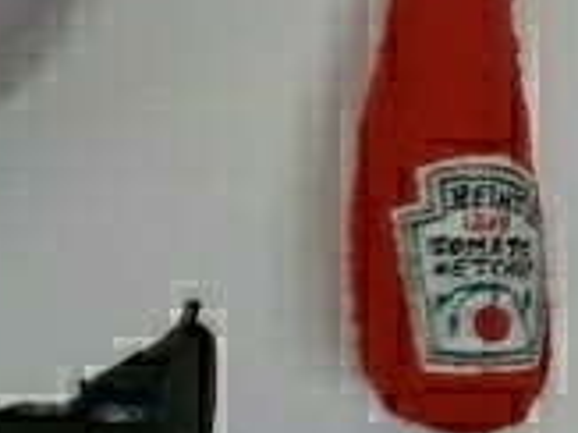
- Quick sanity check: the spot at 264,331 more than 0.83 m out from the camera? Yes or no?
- No
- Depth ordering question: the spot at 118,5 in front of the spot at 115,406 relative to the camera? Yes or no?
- No
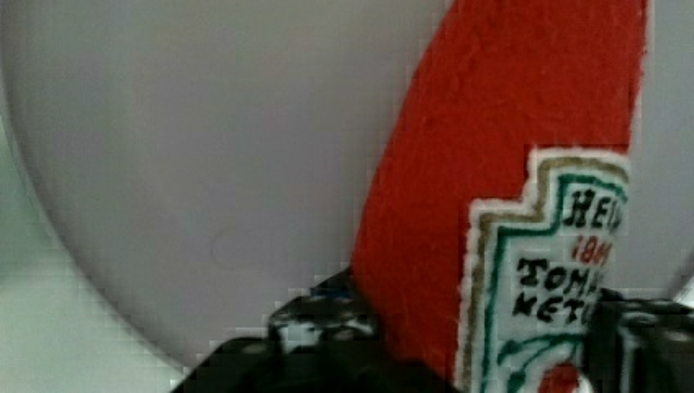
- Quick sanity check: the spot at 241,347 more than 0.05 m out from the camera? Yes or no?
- Yes
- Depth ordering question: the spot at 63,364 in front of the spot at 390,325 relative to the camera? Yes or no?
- No
